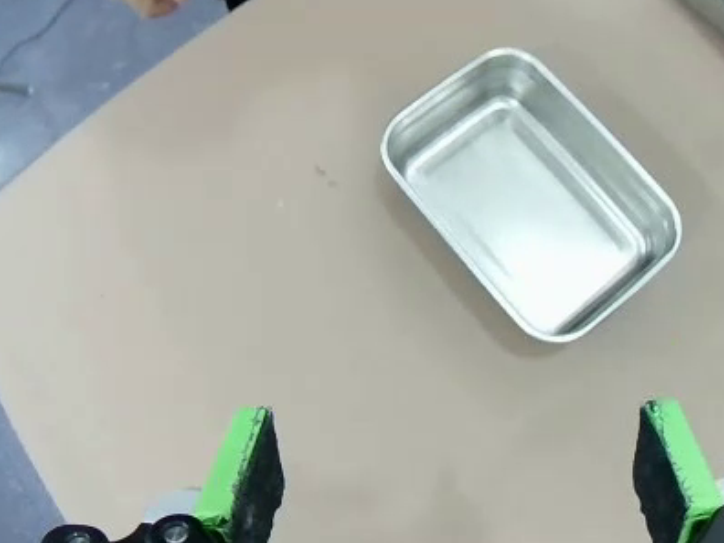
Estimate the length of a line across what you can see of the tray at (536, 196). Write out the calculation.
Physical span: about 12.9 cm
Edges: (458, 254), (603, 128)
Apparent span = sqrt((603 - 458)^2 + (254 - 128)^2) = 192 px
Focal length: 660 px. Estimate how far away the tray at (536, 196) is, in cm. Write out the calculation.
Distance = focal length * physical span / apparent span = 660 * 12.9 / 192 = 44.3 cm
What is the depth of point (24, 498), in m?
1.20
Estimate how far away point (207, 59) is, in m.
0.50
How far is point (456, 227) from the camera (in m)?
0.46
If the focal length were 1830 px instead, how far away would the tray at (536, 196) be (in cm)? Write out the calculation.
Distance = focal length * physical span / apparent span = 1830 * 12.9 / 192 = 123.0 cm
